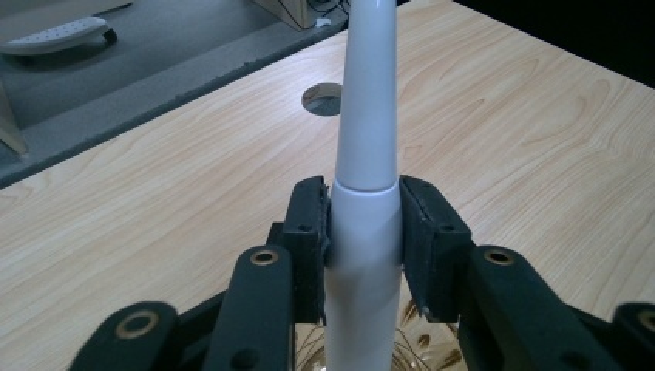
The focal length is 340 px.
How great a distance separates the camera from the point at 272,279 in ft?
0.213

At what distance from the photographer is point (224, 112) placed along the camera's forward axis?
318 millimetres

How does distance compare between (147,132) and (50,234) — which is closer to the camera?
(50,234)

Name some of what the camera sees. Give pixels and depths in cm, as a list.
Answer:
- handle [368, 139]: 8.4 cm

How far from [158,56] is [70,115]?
423 millimetres

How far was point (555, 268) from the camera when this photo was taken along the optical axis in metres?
0.217

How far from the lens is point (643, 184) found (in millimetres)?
254

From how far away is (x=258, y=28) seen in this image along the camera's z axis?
1544 mm

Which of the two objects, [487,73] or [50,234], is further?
[487,73]

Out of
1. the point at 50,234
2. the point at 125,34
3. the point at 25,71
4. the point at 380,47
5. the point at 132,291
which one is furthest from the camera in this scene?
the point at 125,34

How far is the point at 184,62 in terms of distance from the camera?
1403mm

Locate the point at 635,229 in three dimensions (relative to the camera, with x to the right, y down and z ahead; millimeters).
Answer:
(215, 31, 233)

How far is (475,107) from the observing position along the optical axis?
31.1 cm

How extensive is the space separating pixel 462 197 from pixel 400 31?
236mm

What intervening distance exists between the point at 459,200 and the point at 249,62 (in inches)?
52.08

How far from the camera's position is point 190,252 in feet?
0.762

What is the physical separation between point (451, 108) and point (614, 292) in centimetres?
18.4

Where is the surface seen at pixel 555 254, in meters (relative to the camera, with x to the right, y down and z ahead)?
(0.152, 0.046, 0.223)
